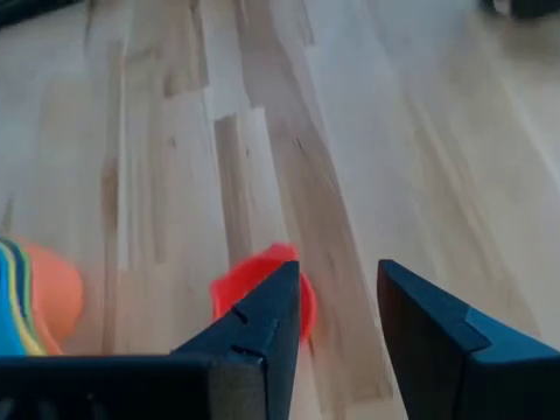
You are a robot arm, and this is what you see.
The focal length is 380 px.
[request] How far off is the surface at (502,180) from whoever took this picture?
A: 44.4 cm
B: 24.1 cm
[reply] B
[request] how far away is the surface at (431,41) from the camera in this shot
A: 13.7 cm
B: 29.9 cm
C: 65.4 cm
D: 6.2 cm
[reply] B
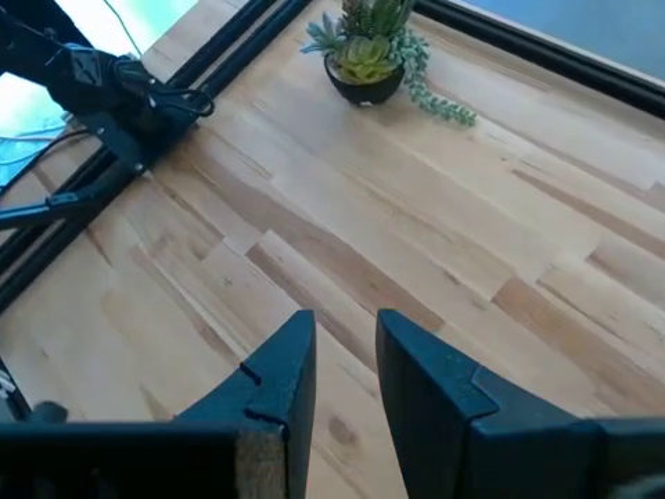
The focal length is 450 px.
[request] How far off is the surface at (550,222) from whoever took this picture?
A: 48.2 cm
B: 10.5 cm
C: 22.5 cm
D: 103.5 cm
[reply] A
[request] how far away is the surface at (9,201) from the camera in this shot
A: 67.2 cm
B: 259.8 cm
C: 132.1 cm
[reply] A
